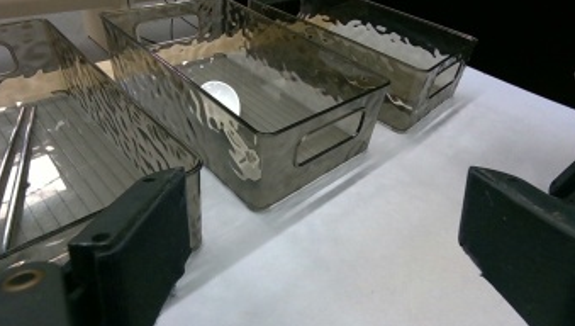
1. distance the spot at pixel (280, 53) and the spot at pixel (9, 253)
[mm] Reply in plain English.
From the spot at pixel (280, 53) to the spot at pixel (9, 253) it is 329 millimeters.
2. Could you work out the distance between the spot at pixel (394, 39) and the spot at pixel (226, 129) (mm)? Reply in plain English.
The spot at pixel (394, 39) and the spot at pixel (226, 129) sit about 352 millimeters from each other.
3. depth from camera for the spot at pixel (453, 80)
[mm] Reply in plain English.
The spot at pixel (453, 80) sits 444 millimeters from the camera.
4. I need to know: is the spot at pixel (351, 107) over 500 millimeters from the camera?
nope
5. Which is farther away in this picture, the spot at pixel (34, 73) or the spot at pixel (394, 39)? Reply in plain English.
Seen from the camera, of the spot at pixel (34, 73) and the spot at pixel (394, 39) the further one is the spot at pixel (394, 39).
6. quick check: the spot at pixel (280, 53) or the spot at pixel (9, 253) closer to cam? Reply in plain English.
In the depth comparison of the spot at pixel (280, 53) and the spot at pixel (9, 253), the closer one is the spot at pixel (9, 253).
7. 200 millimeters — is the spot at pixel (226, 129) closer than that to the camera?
nope
